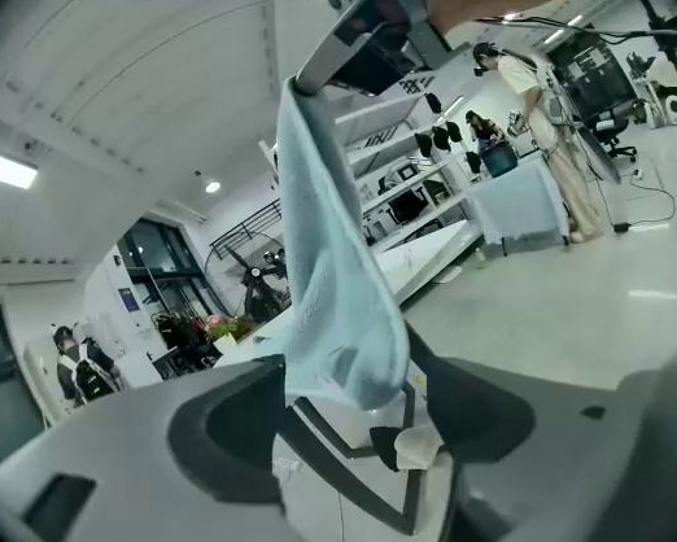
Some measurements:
Of the spot at pixel 455,95 and the spot at pixel 240,110, the more distant from the viewpoint is the spot at pixel 455,95.
In the real scene, the spot at pixel 195,309 and the spot at pixel 235,232 are separated by 3.42 m, point to point.
The distance from the camera to the spot at pixel 389,121 comes out to 2.05 m.
The distance from the spot at pixel 389,121 to the spot at pixel 455,95 is 4.01 m.
In this photo, of the spot at pixel 522,275 and the spot at pixel 457,188, the more distant one is the spot at pixel 457,188.
